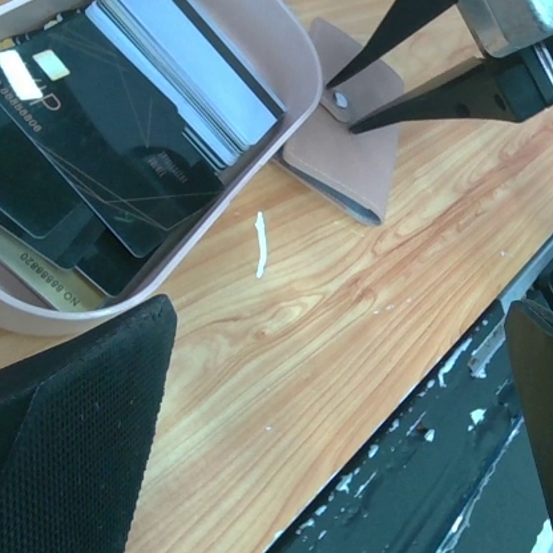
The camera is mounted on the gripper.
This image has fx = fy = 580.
3D dist the card holder @ x=339, y=161 to the white scrap @ x=261, y=226 (centimeters)	5.9
length estimate for the black VIP card @ x=85, y=107 (centimeters)	8.5
